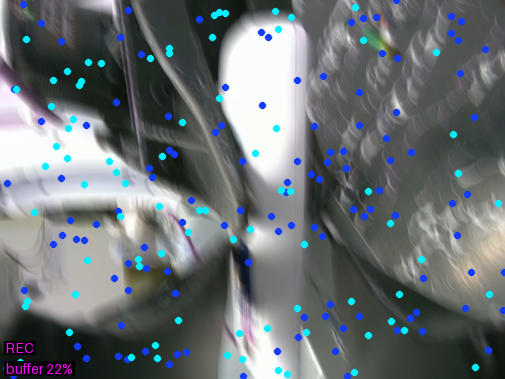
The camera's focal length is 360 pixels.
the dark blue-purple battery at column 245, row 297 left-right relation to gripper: Left.
